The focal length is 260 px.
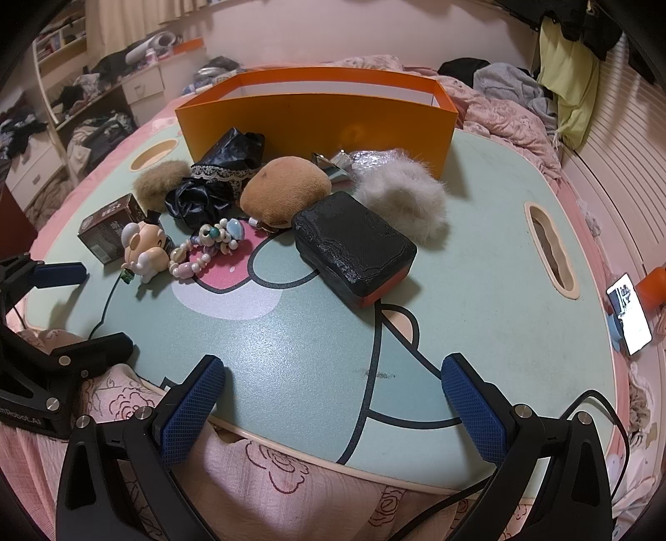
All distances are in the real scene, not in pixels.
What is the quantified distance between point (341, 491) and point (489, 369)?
0.294 feet

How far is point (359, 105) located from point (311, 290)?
126 millimetres

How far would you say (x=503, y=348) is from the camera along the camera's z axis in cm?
11.0

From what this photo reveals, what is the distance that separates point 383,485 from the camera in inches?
3.15

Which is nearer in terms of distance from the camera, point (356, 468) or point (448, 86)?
point (356, 468)

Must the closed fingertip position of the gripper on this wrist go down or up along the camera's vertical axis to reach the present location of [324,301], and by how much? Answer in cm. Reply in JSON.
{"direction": "up", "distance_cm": 2.7}

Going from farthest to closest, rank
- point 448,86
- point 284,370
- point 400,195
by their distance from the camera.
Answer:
point 448,86 → point 400,195 → point 284,370

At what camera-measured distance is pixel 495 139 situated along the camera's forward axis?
547 mm

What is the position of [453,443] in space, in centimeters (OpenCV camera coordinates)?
(5.4, 7.2, 8.8)

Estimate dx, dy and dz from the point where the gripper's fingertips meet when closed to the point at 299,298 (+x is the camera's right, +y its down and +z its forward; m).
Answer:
(-0.018, -0.028, 0.000)

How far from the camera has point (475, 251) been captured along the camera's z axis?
0.146m

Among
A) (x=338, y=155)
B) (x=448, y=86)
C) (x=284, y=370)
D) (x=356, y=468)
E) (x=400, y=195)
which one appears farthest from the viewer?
(x=448, y=86)

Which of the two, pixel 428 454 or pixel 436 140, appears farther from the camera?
pixel 436 140

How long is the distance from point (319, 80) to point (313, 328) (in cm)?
27.1

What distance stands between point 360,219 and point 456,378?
0.279 ft

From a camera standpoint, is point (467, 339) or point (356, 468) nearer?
point (356, 468)

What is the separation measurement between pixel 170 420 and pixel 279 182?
0.424 ft

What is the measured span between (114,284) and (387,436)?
19.7cm

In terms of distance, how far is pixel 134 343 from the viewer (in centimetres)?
11.3

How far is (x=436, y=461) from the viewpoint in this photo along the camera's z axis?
8.4 centimetres

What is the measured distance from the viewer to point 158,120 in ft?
1.039

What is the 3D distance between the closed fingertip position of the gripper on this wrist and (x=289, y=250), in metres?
0.063

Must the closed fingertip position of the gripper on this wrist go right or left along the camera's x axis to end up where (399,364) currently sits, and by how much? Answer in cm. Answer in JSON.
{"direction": "right", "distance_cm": 3.0}

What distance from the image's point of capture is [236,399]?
10.1 cm

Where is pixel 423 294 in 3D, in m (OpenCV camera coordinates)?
(0.048, 0.006, 0.130)

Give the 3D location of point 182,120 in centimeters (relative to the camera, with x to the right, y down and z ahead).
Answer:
(-13.6, -14.6, 16.8)

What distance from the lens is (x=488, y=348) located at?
0.366ft
